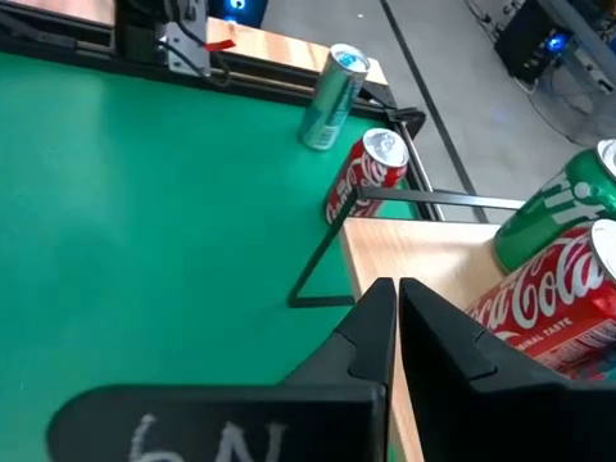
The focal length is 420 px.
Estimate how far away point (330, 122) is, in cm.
53.9
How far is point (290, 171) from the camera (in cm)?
53.4
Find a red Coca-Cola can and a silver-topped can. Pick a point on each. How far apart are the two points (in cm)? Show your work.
Red Coca-Cola can: at (588, 295), depth ≈ 21.0 cm
Silver-topped can: at (343, 77), depth ≈ 49.2 cm
Gap in the image plane ≈ 25.2 cm
Depth gap = 49.2 - 21.0 = 28.2 cm
Distance = √(gap in the image plane² + depth gap²) = √(25.2² + 28.2²) = 37.8 cm
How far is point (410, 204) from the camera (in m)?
0.592
